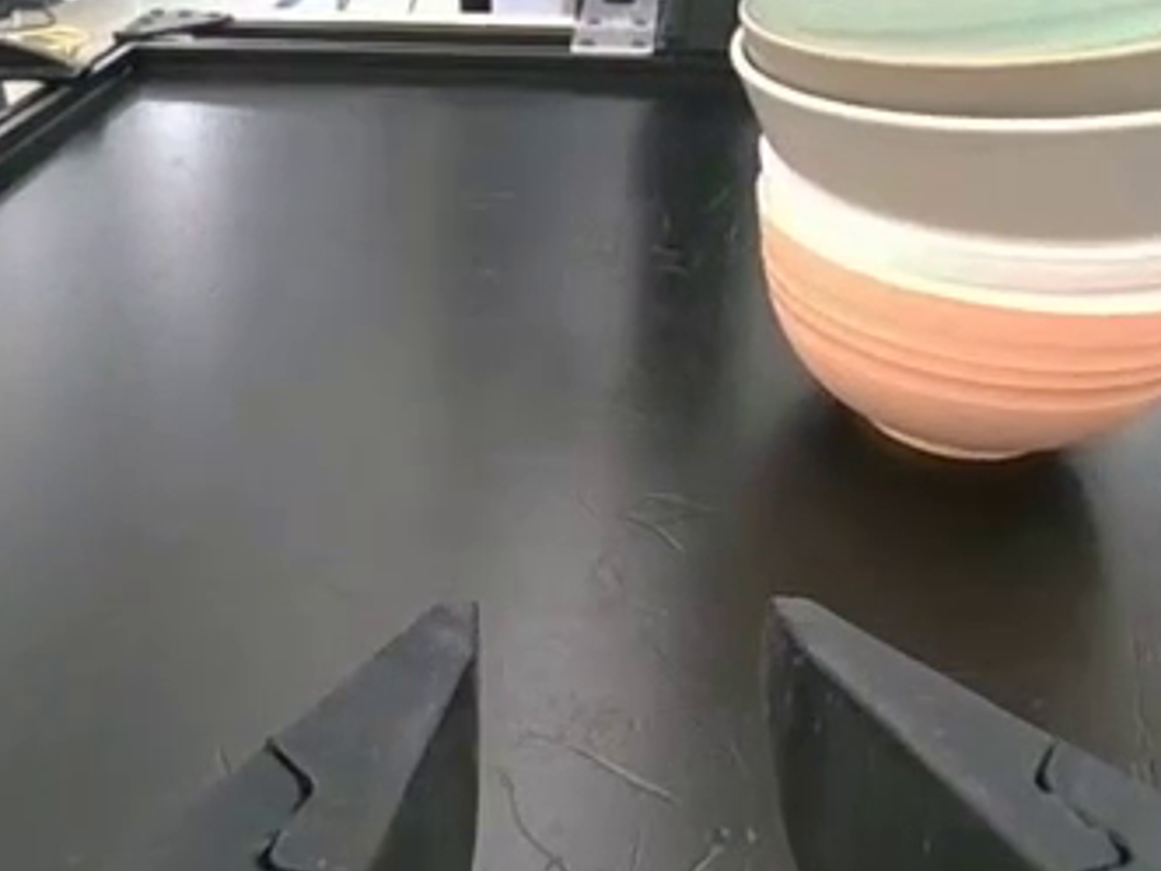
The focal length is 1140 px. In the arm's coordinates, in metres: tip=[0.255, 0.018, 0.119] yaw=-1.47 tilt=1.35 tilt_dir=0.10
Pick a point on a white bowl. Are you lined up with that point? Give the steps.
White bowl: at (984, 264)
Going straight down, the gripper lands: below the image
Offset right in the image ~ 0.099 m
Offset up in the image ~ 0.169 m
Image right, in the arm's axes = (cos(yaw), sin(yaw)) = (cos(-1.47), sin(-1.47)) = (0.101, -0.995)
Image up, in the arm's axes = (-sin(yaw), cos(yaw)) = (0.995, 0.101)
Move = offset right * image right + offset up * image up = 0.099 * (0.101, -0.995) + 0.169 * (0.995, 0.101) = (0.178, -0.081) m
New position = tip + move = (0.255, 0.018) + (0.178, -0.081) = (0.433, -0.063) m
Length of the move = sqrt(0.178**2 + (-0.081)**2) = 0.196 m
Lined up (within 0.02 m)? 0.196 >= 0.02, so no
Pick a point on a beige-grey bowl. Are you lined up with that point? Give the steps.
Beige-grey bowl: at (1138, 173)
Going straight down, the gripper lands: below the image
Offset right in the image ~ 0.119 m
Offset up in the image ~ 0.149 m
Image right, in the arm's axes = (cos(yaw), sin(yaw)) = (cos(-1.47), sin(-1.47)) = (0.101, -0.995)
Image up, in the arm's axes = (-sin(yaw), cos(yaw)) = (0.995, 0.101)
Move = offset right * image right + offset up * image up = 0.119 * (0.101, -0.995) + 0.149 * (0.995, 0.101) = (0.160, -0.103) m
New position = tip + move = (0.255, 0.018) + (0.160, -0.103) = (0.415, -0.085) m
Length of the move = sqrt(0.160**2 + (-0.103)**2) = 0.190 m
Lined up (within 0.02 m)? 0.190 >= 0.02, so no
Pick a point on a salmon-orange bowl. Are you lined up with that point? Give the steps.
Salmon-orange bowl: at (991, 376)
Going straight down, the gripper lands: below the image
Offset right in the image ~ 0.108 m
Offset up in the image ~ 0.170 m
Image right, in the arm's axes = (cos(yaw), sin(yaw)) = (cos(-1.47), sin(-1.47)) = (0.101, -0.995)
Image up, in the arm's axes = (-sin(yaw), cos(yaw)) = (0.995, 0.101)
Move = offset right * image right + offset up * image up = 0.108 * (0.101, -0.995) + 0.170 * (0.995, 0.101) = (0.180, -0.090) m
New position = tip + move = (0.255, 0.018) + (0.180, -0.090) = (0.435, -0.072) m
Length of the move = sqrt(0.180**2 + (-0.090)**2) = 0.201 m
Lined up (within 0.02 m)? 0.201 >= 0.02, so no
